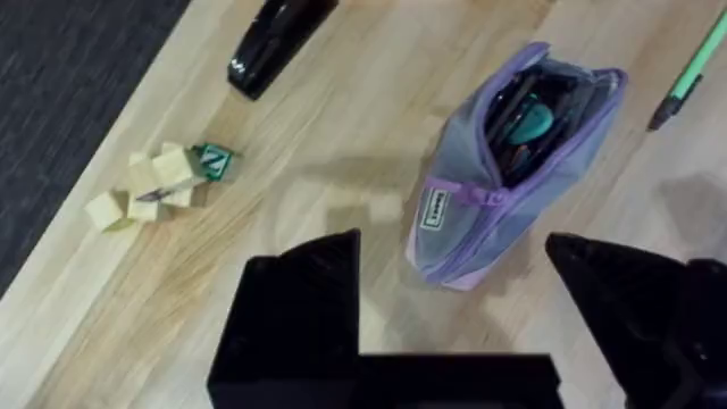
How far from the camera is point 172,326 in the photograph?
16.31 inches

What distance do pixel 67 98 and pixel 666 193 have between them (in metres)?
1.64

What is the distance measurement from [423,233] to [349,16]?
0.758ft

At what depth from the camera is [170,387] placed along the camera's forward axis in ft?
1.35

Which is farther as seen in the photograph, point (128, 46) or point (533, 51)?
point (128, 46)

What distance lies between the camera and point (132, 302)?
419 millimetres

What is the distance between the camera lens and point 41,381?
1.390 feet

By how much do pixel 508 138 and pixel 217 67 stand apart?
29.4 cm

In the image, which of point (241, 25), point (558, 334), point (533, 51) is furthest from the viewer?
point (241, 25)

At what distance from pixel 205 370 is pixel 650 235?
1.449 feet

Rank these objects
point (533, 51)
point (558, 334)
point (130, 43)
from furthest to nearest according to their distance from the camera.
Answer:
point (130, 43)
point (558, 334)
point (533, 51)

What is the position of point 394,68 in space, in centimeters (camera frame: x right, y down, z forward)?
(3.4, -13.8, 40.7)

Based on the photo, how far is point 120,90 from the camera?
135.8 cm

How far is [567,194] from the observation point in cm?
38.7

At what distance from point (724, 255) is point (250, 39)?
18.48 inches

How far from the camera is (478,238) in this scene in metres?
0.31

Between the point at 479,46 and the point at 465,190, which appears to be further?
the point at 479,46

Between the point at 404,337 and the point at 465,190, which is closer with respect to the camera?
the point at 465,190

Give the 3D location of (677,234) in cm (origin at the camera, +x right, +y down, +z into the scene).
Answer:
(29.0, 2.4, 37.7)

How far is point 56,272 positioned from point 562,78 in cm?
52.8

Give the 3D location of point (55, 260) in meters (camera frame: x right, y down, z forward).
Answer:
(-0.316, 0.054, 0.429)

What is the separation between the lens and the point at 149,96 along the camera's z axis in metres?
0.43

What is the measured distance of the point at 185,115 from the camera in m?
0.42
